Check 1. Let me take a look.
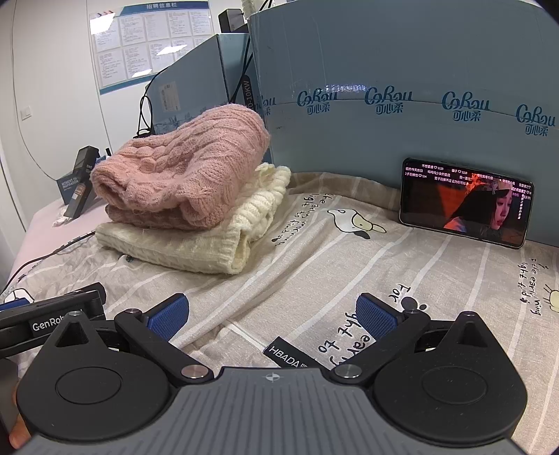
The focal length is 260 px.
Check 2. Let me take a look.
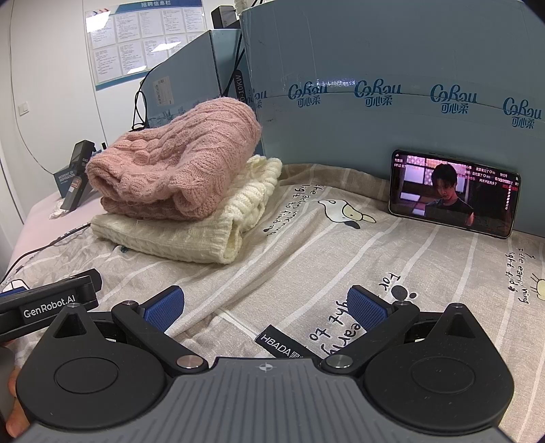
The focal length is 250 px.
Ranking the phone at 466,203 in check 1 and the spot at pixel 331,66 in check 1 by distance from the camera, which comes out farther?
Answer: The spot at pixel 331,66 in check 1
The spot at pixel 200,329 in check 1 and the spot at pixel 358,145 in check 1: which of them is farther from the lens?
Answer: The spot at pixel 358,145 in check 1
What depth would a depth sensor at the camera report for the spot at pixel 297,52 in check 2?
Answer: Around 24.2 centimeters
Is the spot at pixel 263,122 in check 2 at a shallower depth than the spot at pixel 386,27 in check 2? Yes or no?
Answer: No
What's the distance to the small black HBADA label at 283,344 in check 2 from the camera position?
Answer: Around 13.9 centimeters
